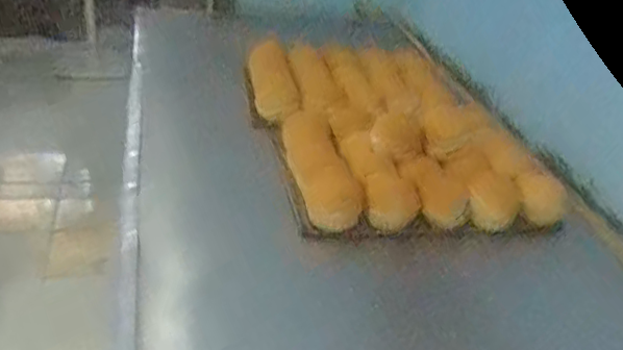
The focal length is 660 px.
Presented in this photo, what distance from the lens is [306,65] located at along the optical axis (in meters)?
1.502

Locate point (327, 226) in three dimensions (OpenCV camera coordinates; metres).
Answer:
(0.025, 0.081, 1.042)

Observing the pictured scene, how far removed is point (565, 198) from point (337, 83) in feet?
1.674

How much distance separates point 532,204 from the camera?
3.685 ft

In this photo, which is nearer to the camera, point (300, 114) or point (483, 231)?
point (483, 231)

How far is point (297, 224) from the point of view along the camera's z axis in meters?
1.040

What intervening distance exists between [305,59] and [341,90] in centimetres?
21.0

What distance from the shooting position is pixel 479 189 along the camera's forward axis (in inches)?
44.26

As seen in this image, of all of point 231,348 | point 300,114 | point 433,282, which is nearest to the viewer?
point 231,348

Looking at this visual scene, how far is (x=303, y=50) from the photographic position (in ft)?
5.164

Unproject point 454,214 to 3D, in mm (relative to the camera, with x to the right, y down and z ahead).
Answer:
(235, 64, 1090)

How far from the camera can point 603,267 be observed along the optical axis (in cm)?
104.7

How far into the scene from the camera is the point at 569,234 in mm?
1093

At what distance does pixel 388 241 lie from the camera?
1044mm

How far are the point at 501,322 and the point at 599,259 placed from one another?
0.201 metres

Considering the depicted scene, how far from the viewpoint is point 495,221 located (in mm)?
1102

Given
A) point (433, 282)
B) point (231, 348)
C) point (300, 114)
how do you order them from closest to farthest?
1. point (231, 348)
2. point (433, 282)
3. point (300, 114)

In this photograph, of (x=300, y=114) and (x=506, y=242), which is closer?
(x=506, y=242)

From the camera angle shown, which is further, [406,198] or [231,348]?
[406,198]

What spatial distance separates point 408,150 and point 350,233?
215mm

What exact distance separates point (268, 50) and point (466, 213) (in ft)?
2.191

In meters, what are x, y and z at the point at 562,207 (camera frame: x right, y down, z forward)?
(0.426, 0.056, 1.129)

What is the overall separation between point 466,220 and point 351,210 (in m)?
0.193
